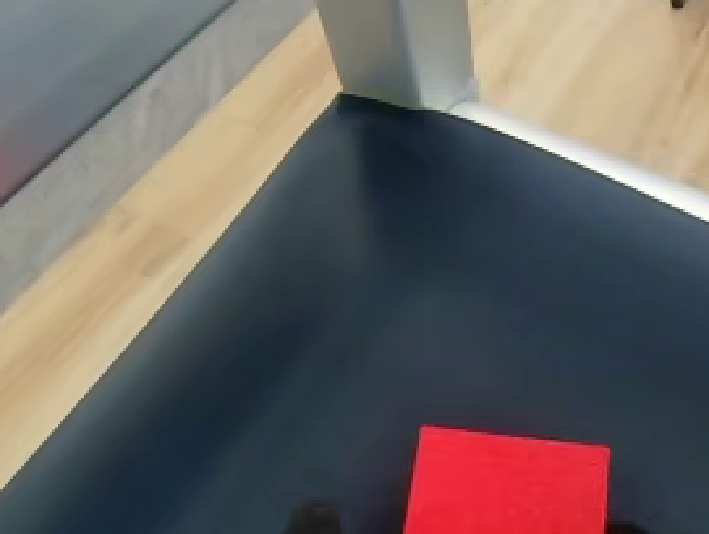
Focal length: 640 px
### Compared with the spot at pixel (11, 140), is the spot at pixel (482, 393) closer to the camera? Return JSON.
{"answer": false}

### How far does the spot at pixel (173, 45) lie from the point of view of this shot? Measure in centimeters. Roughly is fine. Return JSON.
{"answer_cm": 11}

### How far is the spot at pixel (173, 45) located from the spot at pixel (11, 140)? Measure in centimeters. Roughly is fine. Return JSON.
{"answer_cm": 3}

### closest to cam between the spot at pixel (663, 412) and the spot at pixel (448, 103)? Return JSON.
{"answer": "spot at pixel (663, 412)"}

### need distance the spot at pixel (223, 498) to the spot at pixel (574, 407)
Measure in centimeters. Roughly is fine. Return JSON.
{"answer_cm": 7}

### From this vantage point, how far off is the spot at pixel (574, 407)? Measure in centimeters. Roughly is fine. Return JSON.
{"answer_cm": 13}

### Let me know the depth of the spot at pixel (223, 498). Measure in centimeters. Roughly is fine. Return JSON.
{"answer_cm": 13}

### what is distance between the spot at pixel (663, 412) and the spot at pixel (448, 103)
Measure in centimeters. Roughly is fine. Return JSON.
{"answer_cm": 10}

